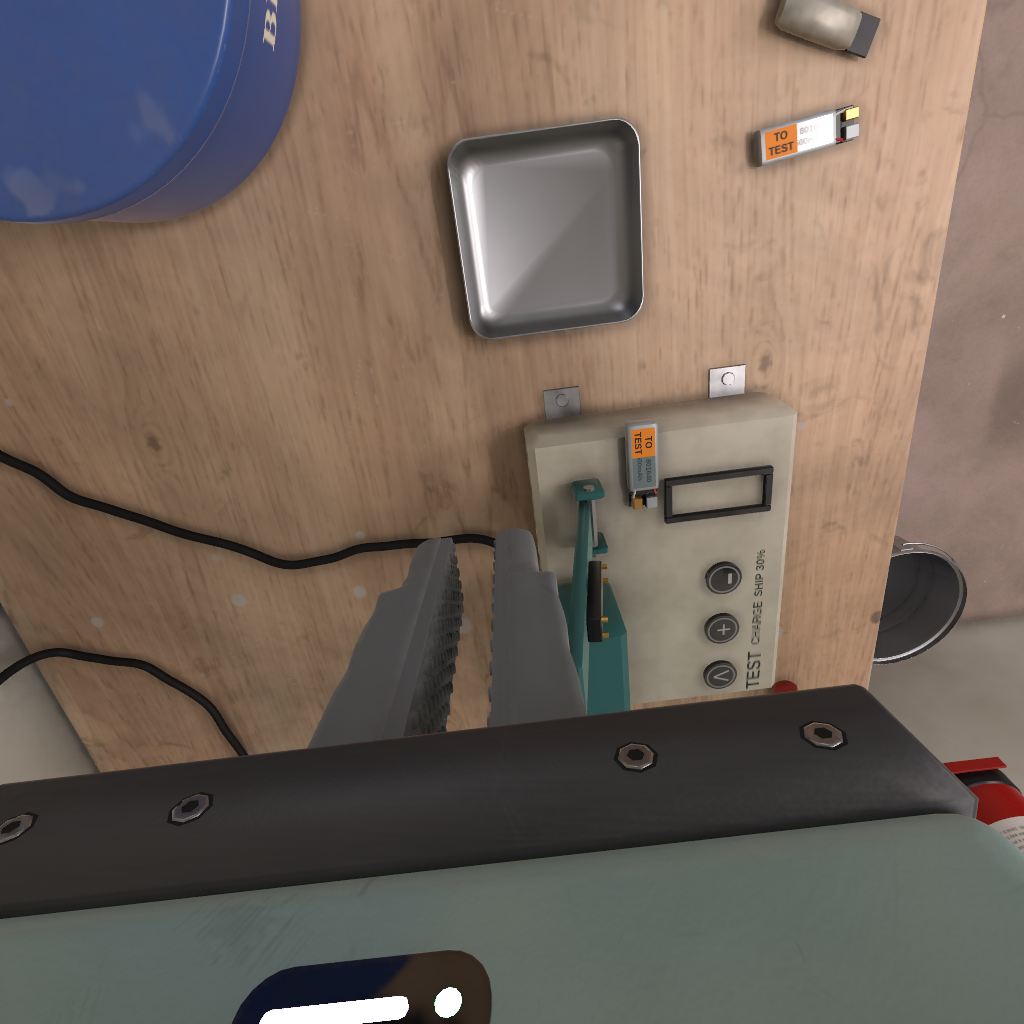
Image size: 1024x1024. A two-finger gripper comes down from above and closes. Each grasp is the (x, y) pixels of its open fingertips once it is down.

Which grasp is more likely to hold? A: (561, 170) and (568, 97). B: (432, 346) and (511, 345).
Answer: A

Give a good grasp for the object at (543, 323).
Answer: [[602, 228], [656, 221]]

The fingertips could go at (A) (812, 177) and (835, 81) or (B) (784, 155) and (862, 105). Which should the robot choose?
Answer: A

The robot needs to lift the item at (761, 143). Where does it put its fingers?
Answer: [[800, 91], [803, 179]]

